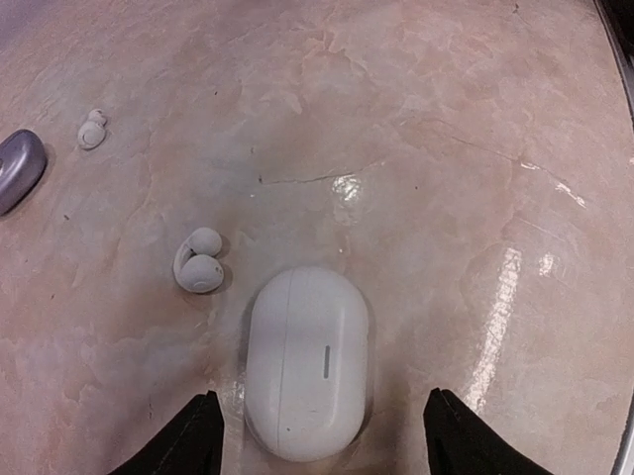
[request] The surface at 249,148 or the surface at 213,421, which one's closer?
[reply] the surface at 213,421
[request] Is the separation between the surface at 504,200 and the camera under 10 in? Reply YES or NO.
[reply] YES
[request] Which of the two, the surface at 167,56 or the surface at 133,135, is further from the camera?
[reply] the surface at 167,56
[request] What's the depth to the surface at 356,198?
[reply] 5.9 in
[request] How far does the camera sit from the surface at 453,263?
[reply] 5.3 in
